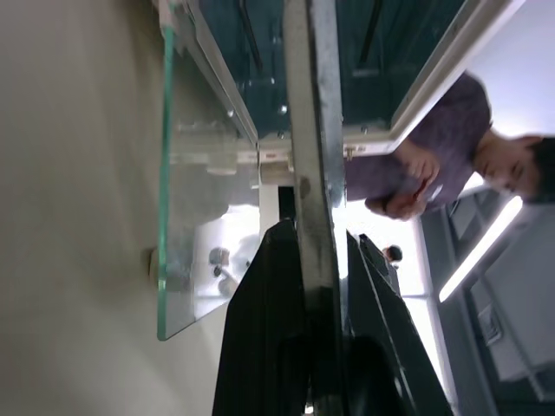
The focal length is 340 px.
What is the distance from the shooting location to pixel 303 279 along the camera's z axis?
62 mm

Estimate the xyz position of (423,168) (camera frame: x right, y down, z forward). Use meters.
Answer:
(0.375, -0.105, 0.876)

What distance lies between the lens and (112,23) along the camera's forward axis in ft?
0.53

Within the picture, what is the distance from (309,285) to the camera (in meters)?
0.06

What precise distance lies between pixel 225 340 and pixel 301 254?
2.1 cm

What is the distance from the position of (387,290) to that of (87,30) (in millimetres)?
162

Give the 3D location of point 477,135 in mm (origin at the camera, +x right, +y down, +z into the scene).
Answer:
(521, -192, 883)

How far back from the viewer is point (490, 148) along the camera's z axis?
88.4cm

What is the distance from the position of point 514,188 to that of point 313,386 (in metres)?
1.02

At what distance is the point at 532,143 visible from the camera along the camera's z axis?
2.789 ft

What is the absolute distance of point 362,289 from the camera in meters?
0.07

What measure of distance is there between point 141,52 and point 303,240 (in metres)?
0.17

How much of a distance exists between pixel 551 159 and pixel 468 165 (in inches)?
7.02

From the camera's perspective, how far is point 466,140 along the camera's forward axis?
882mm

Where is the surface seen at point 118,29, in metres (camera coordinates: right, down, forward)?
(-0.078, -0.088, 0.165)

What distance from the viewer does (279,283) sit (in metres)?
0.07

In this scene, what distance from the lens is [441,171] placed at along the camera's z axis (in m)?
0.90
